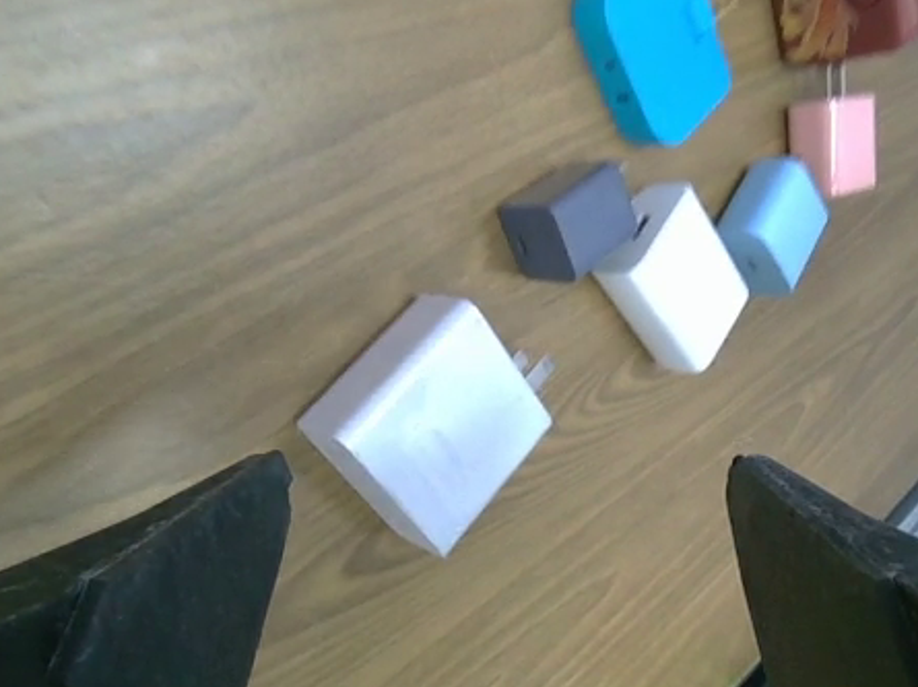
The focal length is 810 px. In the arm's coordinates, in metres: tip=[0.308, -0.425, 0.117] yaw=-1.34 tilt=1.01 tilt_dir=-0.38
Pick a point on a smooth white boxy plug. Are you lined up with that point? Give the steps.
Smooth white boxy plug: pixel (673, 283)
Where the gripper would land if it went straight down: (275, 409)
Error right in the image: about 0.140 m
Error up in the image: about 0.034 m
Image right, in the arm's axes = (cos(yaw), sin(yaw)) = (cos(-1.34), sin(-1.34)) = (0.229, -0.973)
Image up, in the arm's axes = (-sin(yaw), cos(yaw)) = (0.973, 0.229)
Move = error right * image right + error up * image up = 0.140 * (0.229, -0.973) + 0.034 * (0.973, 0.229) = (0.065, -0.128) m
New position = tip + move = (0.308, -0.425) + (0.065, -0.128) = (0.373, -0.553) m
Distance to move = sqrt(0.065^2 + (-0.128)^2) = 0.144 m
Lined up (within 0.02 m)? 0.144 >= 0.02, so no
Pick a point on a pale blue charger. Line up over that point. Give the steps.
Pale blue charger: pixel (642, 15)
Where the gripper would land if it went straight down: (275, 409)
Error right in the image: about 0.128 m
Error up in the image: about 0.126 m
Image right, in the arm's axes = (cos(yaw), sin(yaw)) = (cos(-1.34), sin(-1.34)) = (0.229, -0.973)
Image up, in the arm's axes = (-sin(yaw), cos(yaw)) = (0.973, 0.229)
Move = error right * image right + error up * image up = 0.128 * (0.229, -0.973) + 0.126 * (0.973, 0.229) = (0.152, -0.096) m
New position = tip + move = (0.308, -0.425) + (0.152, -0.096) = (0.460, -0.521) m
Distance to move = sqrt(0.152^2 + (-0.096)^2) = 0.180 m
Lined up to begin with (within 0.02 m)? 0.180 >= 0.02, so no
